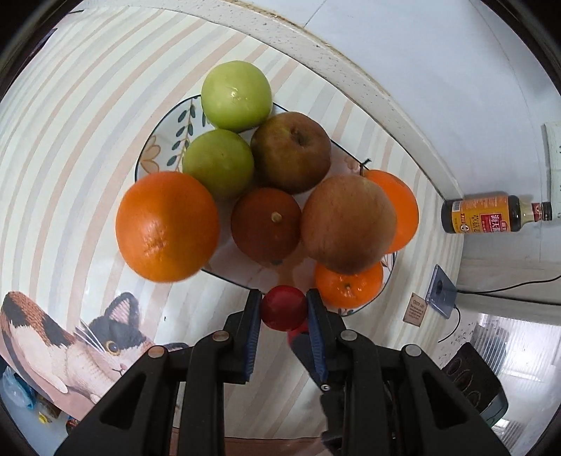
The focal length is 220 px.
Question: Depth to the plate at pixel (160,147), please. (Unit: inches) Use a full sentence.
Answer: The z-distance from the camera to the plate at pixel (160,147) is 5 in.

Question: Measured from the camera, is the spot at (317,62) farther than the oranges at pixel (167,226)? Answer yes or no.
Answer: Yes.

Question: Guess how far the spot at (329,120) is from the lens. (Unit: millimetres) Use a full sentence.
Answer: The distance between the lens and the spot at (329,120) is 224 mm.

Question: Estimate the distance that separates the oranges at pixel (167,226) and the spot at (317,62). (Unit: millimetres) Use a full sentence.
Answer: The segment joining the oranges at pixel (167,226) and the spot at (317,62) has a length of 262 mm.

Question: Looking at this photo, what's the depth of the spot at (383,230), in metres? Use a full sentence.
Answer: From the viewpoint of this photo, the spot at (383,230) is 0.11 m away.

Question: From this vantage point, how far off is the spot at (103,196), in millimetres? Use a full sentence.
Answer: From the lens, the spot at (103,196) is about 136 mm away.

